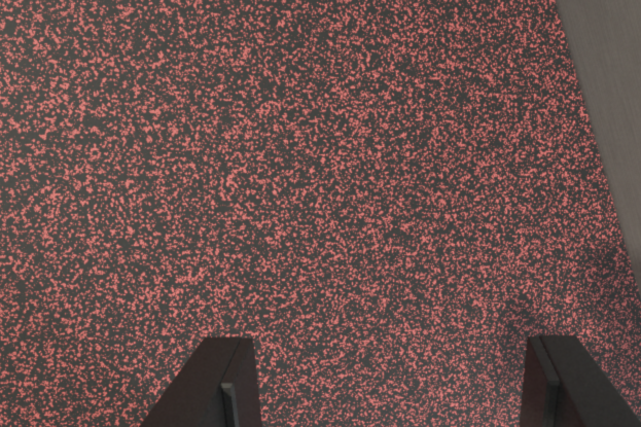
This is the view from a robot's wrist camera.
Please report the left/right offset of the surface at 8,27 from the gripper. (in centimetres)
left: 20.7
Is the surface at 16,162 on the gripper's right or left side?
left
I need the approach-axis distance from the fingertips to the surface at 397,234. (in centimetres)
28.4
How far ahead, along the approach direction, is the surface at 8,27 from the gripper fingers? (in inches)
9.7
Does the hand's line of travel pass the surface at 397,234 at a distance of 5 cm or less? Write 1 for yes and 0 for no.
0
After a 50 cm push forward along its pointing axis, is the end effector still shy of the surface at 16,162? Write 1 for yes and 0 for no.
0
